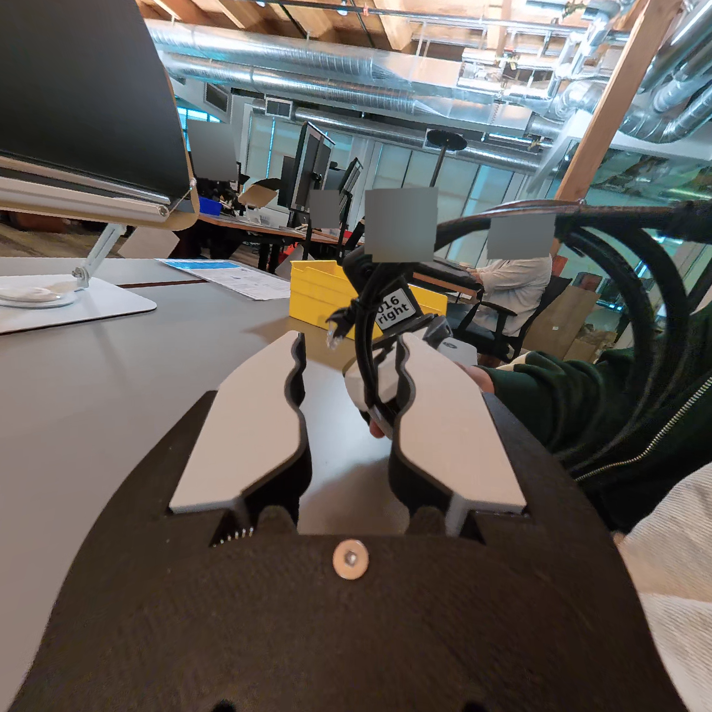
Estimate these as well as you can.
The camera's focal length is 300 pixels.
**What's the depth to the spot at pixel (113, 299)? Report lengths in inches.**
Close to 16.8in.

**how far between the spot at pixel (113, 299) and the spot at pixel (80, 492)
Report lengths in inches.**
About 13.8in.

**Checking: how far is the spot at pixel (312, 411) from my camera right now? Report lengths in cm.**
Its depth is about 31.6cm.

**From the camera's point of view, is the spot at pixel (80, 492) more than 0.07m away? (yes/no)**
Yes.

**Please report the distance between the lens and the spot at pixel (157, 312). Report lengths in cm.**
Roughly 43.4cm.

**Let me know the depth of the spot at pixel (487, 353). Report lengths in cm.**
Roughly 215.2cm from the viewpoint.

